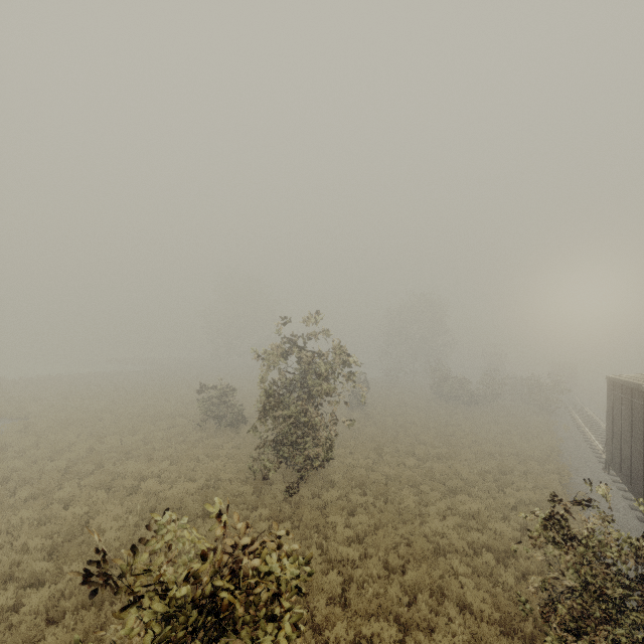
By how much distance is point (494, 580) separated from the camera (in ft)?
28.6

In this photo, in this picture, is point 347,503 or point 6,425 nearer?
point 347,503

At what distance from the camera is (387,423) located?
23938mm

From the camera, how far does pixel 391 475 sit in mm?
14500

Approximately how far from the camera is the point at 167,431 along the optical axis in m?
19.0

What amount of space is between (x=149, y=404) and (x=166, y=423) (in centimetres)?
607

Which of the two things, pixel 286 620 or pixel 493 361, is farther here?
pixel 493 361

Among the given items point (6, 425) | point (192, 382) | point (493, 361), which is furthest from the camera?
point (493, 361)

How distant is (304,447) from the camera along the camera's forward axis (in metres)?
11.2

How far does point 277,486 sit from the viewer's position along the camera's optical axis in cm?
1248

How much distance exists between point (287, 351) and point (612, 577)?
9405mm

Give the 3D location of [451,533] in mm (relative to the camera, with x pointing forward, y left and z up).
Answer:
(9930, -3987, -6532)

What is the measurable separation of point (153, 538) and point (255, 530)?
6219 millimetres

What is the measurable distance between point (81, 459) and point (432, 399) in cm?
3280

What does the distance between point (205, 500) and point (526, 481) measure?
14.4m

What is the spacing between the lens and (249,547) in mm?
4348

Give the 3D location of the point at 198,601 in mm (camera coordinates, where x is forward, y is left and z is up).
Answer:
(3939, 1508, -3416)

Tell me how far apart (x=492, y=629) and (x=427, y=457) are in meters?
11.0

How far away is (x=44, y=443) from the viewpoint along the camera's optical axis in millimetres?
15430

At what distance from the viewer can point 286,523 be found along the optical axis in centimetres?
978

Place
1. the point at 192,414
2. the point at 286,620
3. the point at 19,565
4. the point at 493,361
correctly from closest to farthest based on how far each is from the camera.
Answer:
the point at 286,620, the point at 19,565, the point at 192,414, the point at 493,361

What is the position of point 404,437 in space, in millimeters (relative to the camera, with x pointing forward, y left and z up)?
(20656, -5261, -7391)

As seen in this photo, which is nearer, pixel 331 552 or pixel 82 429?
pixel 331 552
